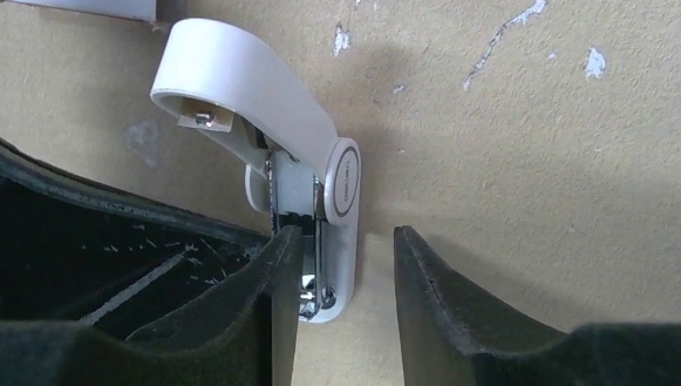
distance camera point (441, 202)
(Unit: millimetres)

About 156 millimetres.

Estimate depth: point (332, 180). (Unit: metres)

The camera is 0.140 metres from point (332, 180).

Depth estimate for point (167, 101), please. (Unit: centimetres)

Around 10.4 centimetres.

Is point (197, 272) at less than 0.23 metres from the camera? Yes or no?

Yes.

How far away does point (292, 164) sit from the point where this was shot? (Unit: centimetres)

That's 14.3 centimetres.

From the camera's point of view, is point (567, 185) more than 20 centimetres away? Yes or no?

No.

